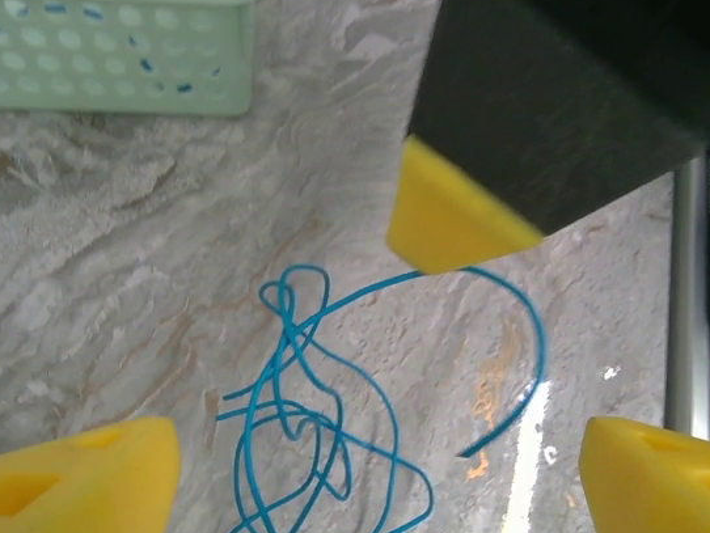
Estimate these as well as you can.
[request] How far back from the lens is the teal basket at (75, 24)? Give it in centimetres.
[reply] about 21.5 centimetres
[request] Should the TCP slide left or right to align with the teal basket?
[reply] left
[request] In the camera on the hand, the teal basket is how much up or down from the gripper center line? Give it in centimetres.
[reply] 6.7 centimetres up
